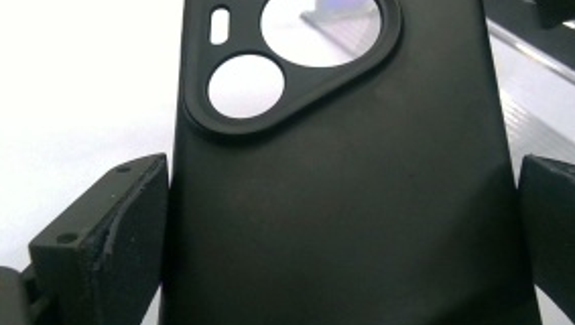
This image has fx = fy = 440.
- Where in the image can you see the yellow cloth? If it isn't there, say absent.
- absent
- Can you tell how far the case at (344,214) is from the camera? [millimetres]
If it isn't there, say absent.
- ~85 mm
